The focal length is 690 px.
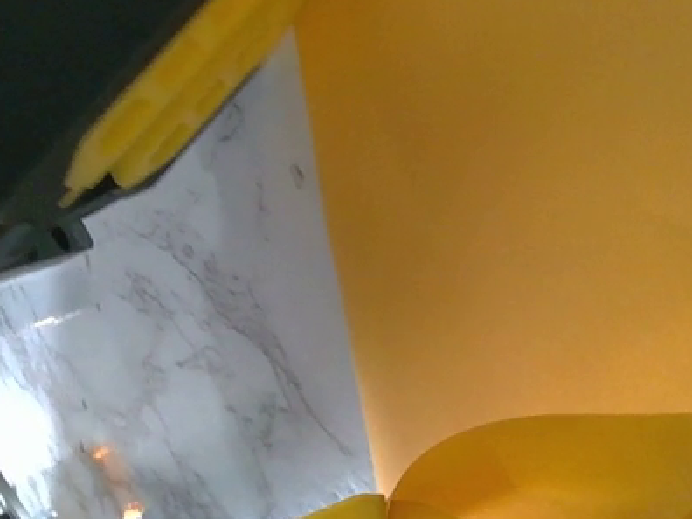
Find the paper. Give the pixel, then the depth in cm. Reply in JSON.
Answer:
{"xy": [610, 107], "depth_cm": 8.7}

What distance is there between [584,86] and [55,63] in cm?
6.5

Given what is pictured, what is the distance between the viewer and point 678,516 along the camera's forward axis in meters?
0.091

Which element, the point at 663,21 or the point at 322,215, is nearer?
the point at 663,21

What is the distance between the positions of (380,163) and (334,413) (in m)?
0.059

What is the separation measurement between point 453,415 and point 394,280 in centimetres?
2.6

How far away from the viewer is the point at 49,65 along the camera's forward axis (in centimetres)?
7.9

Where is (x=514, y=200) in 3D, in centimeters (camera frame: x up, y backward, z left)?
(0.9, -10.1, -2.5)

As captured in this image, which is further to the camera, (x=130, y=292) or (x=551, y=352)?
(x=130, y=292)

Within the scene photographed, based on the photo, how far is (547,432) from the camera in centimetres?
10.5

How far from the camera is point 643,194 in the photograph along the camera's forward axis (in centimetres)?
8.6

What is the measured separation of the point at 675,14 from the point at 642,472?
0.060 m

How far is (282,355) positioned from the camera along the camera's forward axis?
162 mm

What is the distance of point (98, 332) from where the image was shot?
25.8 centimetres

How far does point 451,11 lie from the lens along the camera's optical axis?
0.103 meters

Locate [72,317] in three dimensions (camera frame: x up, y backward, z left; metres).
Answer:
(-0.023, -0.277, 0.108)

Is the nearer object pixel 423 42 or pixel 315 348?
pixel 423 42

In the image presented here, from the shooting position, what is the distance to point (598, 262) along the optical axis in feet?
0.305
